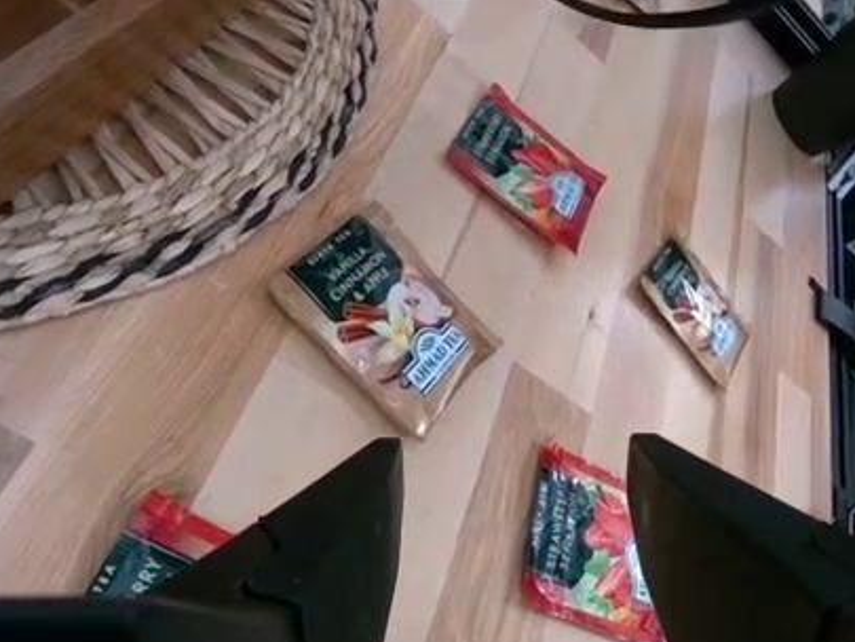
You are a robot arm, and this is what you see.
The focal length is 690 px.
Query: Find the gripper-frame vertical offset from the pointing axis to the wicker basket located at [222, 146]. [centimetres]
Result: 4.1 cm up
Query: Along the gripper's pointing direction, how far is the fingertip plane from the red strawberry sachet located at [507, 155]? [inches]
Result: ~9.5 in
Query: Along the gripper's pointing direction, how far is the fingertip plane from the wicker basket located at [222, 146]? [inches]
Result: ~5.9 in
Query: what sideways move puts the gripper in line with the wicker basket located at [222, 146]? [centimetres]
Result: 9.2 cm left
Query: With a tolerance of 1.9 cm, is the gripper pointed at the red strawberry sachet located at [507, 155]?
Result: nope
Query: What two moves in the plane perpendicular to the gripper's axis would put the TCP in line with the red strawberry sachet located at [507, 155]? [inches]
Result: 0.5 in right, then 1.3 in up
